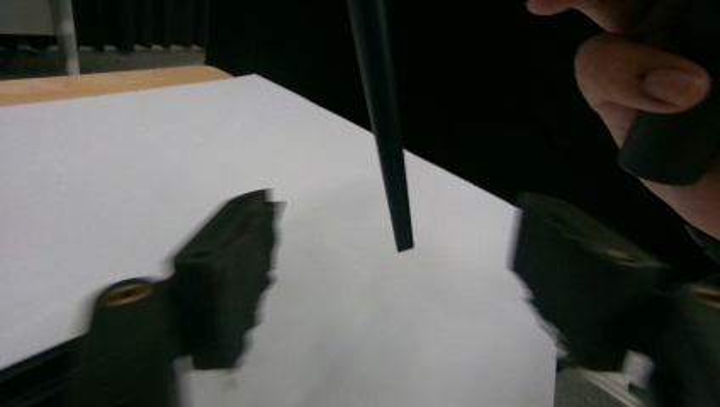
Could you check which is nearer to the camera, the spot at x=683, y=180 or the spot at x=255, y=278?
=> the spot at x=255, y=278
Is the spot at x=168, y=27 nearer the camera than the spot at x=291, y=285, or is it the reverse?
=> the spot at x=291, y=285
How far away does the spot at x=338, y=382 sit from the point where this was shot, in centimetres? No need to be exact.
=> 21 cm
